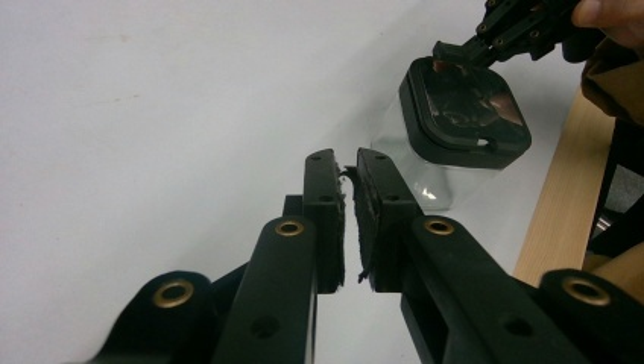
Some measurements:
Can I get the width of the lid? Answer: 0.077 meters
